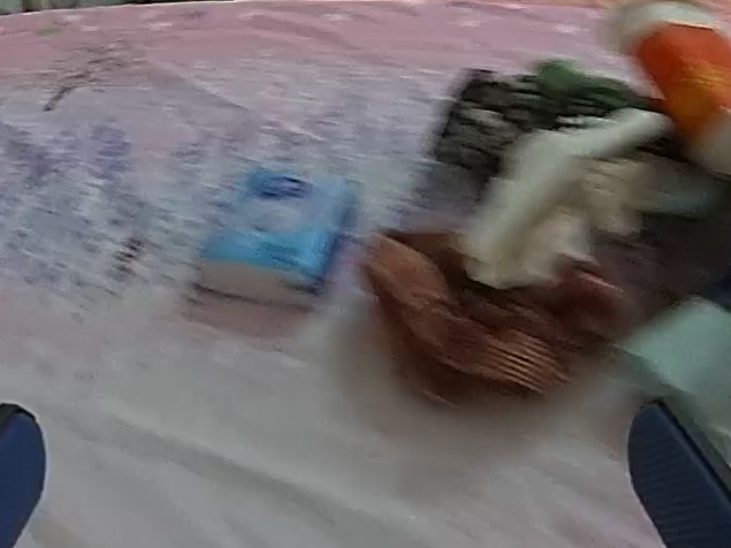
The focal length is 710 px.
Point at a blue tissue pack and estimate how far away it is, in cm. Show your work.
Position in the image: (276, 238)
Edges: (215, 223), (341, 246)
Size in the image = sqrt((341 - 215)^2 + (246 - 223)^2) = 128 px
Real size ≈ 5.4 cm
Distance = focal length * real size / size in the image = 710 * 5.4 / 128 = 30.0 cm
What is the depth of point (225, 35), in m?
0.524
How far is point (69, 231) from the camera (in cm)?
32.9
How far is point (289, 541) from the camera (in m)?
0.199
